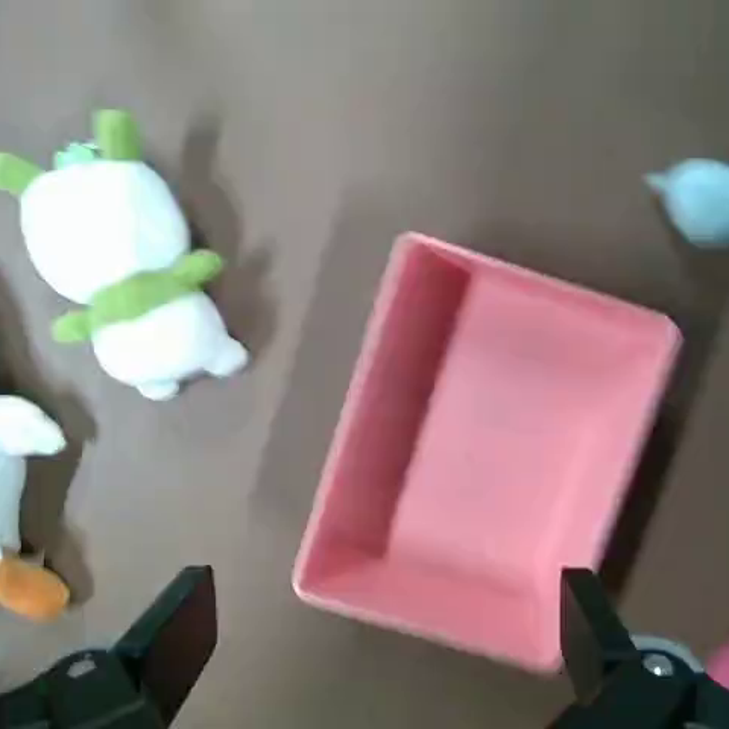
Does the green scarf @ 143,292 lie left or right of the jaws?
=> left
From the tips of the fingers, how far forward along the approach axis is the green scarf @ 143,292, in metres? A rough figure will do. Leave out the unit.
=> 0.35
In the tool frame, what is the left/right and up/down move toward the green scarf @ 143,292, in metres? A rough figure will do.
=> 0.23 to the left; 0.08 up
